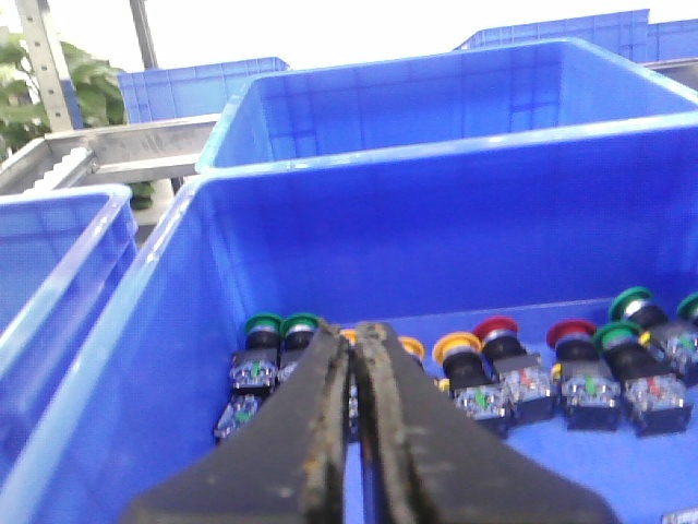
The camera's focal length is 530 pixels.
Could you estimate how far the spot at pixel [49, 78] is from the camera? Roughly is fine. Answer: 1235 millimetres
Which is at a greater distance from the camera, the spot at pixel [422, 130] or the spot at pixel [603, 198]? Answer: the spot at pixel [422, 130]
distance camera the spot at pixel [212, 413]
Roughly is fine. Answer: 372 millimetres
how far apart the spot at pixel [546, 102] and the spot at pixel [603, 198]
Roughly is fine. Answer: 326 millimetres
